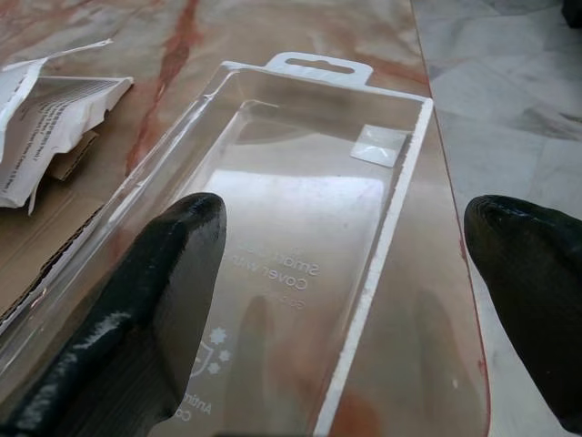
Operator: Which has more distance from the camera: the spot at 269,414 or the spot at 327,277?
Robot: the spot at 327,277
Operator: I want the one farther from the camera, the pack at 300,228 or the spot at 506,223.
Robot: the pack at 300,228
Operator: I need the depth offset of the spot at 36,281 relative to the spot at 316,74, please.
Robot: about -5.9 cm
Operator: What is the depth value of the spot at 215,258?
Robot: about 9.3 cm
